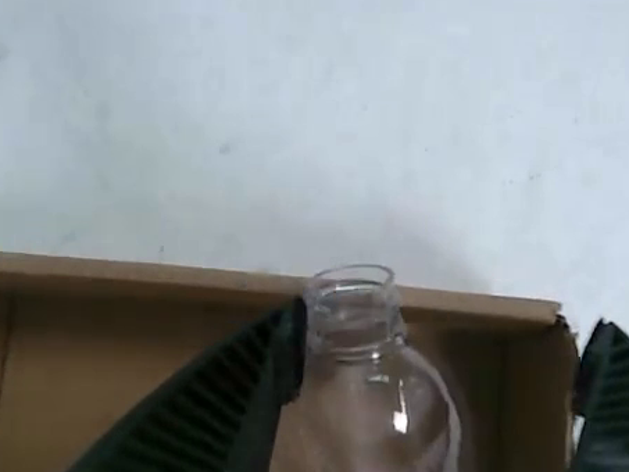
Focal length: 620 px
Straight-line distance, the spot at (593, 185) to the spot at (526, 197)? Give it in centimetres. 2.0 centimetres
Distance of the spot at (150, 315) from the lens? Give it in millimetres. 193 millimetres
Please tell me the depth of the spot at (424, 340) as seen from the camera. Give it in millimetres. 180 millimetres
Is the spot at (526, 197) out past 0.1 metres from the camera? Yes
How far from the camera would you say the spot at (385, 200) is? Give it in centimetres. 19.3 centimetres
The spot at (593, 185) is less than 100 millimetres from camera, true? No
